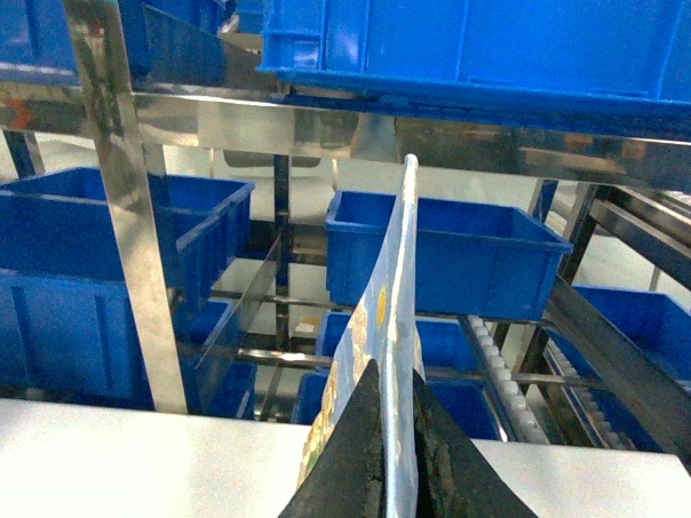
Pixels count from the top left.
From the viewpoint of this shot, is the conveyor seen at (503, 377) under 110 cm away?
yes

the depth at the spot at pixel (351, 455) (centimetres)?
6.9 cm.

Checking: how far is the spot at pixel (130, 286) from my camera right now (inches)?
Around 16.5 in.

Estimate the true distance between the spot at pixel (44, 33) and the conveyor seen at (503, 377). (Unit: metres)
Close to 0.808 m.

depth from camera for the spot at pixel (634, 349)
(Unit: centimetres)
It's about 74.2 cm away.

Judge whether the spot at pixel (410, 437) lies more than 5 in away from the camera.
no

